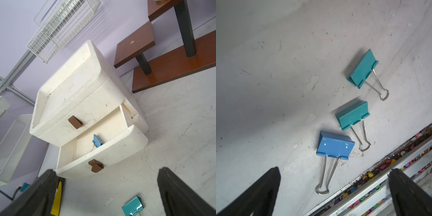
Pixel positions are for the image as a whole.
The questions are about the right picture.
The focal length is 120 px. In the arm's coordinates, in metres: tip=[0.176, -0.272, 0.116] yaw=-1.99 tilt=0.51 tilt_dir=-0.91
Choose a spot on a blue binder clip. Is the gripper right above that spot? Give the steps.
Blue binder clip: pixel (335, 145)
Going straight down, the gripper lands at: (322, 143)
Error right in the picture ≈ 0.019 m
Error up in the picture ≈ -0.004 m
Picture right, in the arm's axes = (cos(yaw), sin(yaw)) = (cos(-1.99), sin(-1.99)) = (-0.407, -0.913)
Picture up, in the arm's axes = (-sin(yaw), cos(yaw)) = (0.913, -0.407)
Move = error right × picture right + error up × picture up = 0.019 × (-0.407, -0.913) + (-0.004) × (0.913, -0.407) = (-0.011, -0.016) m
Goal = tip + move = (0.176, -0.272) + (-0.011, -0.016) = (0.165, -0.288) m
Length of the move = √((-0.011)² + (-0.016)²) = 0.019 m
Lined up (within 0.02 m)? 0.019 < 0.02, so yes
